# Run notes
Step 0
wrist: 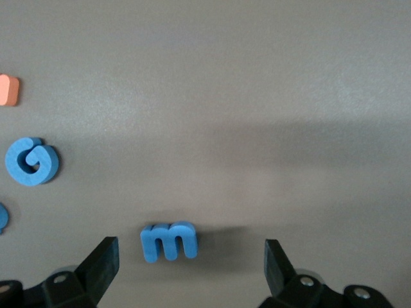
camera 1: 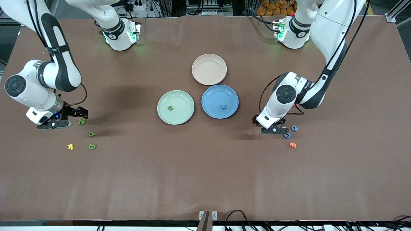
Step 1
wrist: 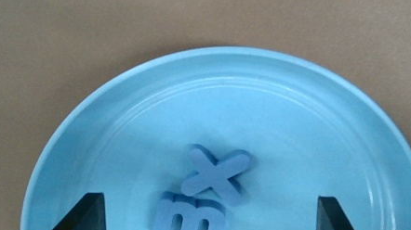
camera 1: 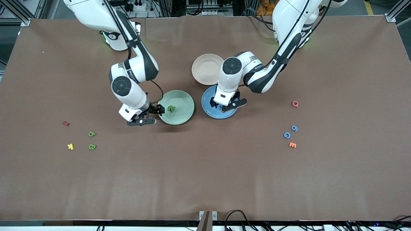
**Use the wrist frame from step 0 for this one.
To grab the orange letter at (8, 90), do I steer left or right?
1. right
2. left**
2

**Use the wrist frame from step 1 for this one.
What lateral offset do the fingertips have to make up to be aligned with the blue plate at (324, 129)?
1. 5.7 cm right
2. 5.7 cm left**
1

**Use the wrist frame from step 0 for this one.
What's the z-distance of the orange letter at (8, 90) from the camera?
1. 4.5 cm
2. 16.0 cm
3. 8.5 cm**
2

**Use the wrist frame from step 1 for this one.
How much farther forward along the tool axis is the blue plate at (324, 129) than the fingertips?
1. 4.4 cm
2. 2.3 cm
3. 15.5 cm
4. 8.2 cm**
2

